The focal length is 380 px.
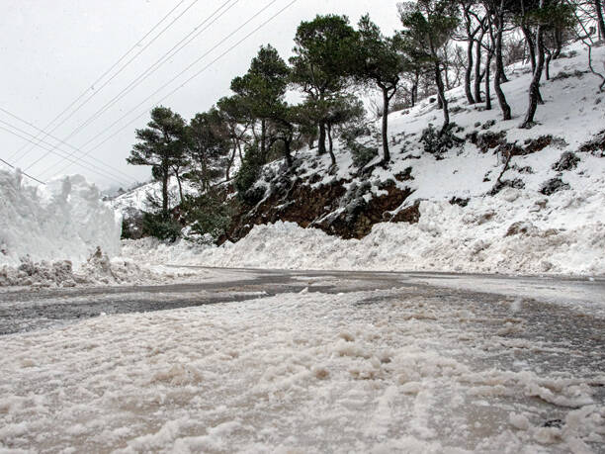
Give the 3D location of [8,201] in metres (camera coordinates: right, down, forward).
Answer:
(-6.88, -0.60, 8.89)

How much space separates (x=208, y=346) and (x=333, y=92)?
25721mm

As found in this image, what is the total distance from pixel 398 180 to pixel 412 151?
99.9 inches

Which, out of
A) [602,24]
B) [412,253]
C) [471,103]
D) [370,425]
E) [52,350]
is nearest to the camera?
[370,425]

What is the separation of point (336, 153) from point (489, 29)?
35.3 feet

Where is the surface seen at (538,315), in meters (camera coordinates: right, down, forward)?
(1.95, 0.73, 3.17)

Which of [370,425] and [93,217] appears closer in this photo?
[370,425]

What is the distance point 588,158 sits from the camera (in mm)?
13588

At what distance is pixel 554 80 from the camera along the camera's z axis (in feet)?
71.9

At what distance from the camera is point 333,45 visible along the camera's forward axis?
20.4m

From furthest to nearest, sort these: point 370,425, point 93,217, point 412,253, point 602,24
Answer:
point 602,24 > point 412,253 > point 93,217 > point 370,425

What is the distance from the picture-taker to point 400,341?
2183 mm

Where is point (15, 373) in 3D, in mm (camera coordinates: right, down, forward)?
(-1351, 688, 1790)

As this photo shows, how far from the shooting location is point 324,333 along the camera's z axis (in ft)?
8.05

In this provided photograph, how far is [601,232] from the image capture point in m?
9.63

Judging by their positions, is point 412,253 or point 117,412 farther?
point 412,253

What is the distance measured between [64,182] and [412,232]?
1216 centimetres

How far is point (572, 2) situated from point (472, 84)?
50.5 feet

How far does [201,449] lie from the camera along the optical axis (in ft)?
3.53

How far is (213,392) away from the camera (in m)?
1.53

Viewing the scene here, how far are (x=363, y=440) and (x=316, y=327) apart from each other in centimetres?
158

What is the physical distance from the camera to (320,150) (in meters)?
26.4

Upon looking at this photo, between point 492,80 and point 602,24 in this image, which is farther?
point 492,80
